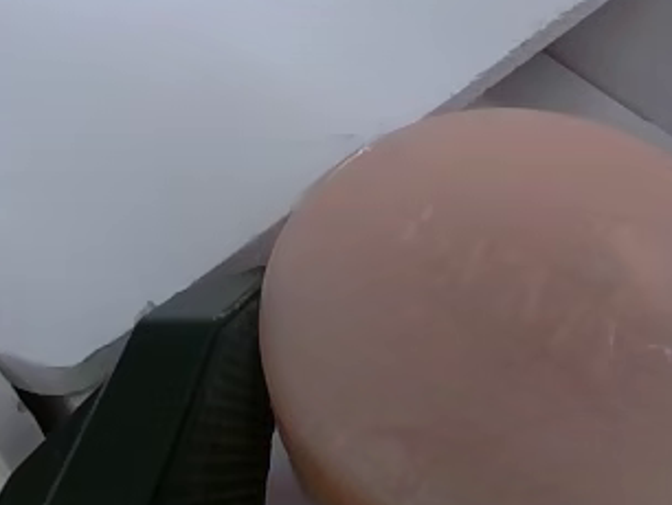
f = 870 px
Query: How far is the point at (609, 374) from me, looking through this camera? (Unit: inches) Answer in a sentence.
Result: From where the picture was taken, the point at (609, 374) is about 3.2 inches away.
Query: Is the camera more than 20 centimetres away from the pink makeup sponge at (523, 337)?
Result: no
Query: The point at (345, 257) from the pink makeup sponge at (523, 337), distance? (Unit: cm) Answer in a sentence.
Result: Measured point to point, the point at (345, 257) and the pink makeup sponge at (523, 337) are 2.1 centimetres apart.
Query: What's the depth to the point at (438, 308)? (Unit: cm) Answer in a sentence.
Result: From where the picture was taken, the point at (438, 308) is about 8.6 centimetres away.
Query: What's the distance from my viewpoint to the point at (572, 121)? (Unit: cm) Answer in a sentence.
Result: The camera sees the point at (572, 121) at a depth of 10.3 centimetres.
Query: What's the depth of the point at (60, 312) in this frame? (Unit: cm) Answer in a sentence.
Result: The range from the camera to the point at (60, 312) is 9.6 centimetres.
